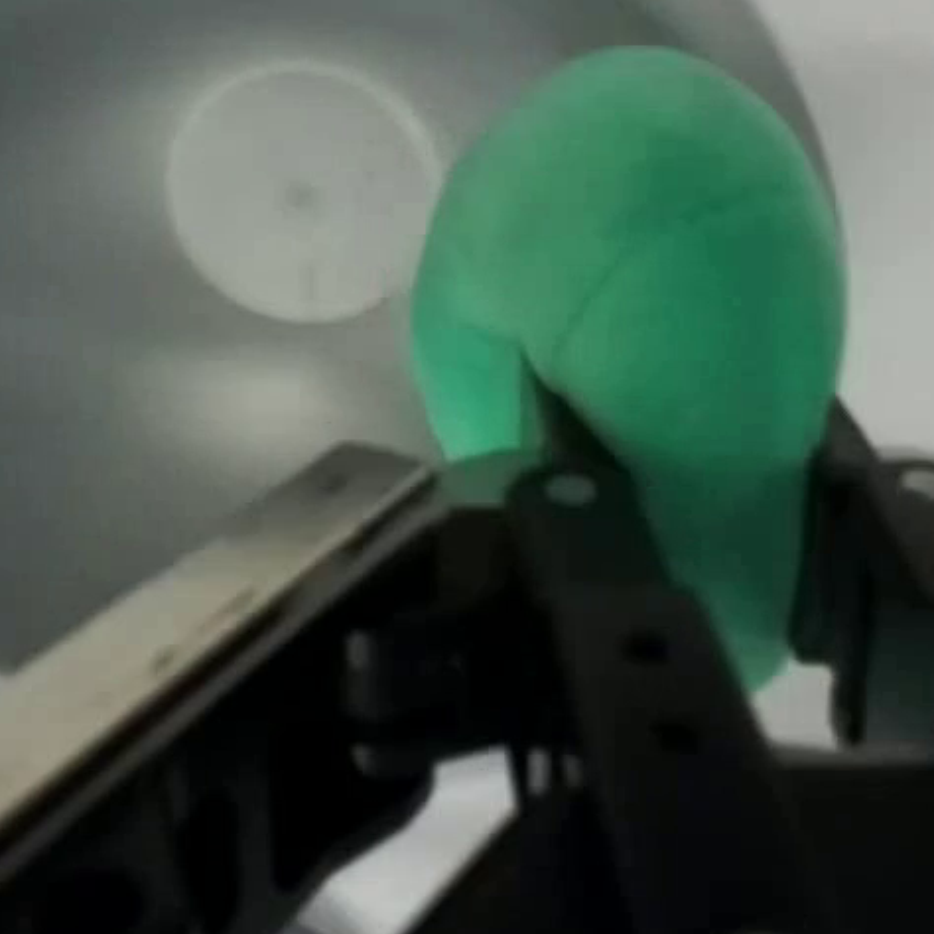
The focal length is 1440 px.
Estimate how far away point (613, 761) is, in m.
0.09
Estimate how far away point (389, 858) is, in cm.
23.7
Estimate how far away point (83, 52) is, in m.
0.20
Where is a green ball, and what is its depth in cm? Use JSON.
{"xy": [631, 268], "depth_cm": 13.7}
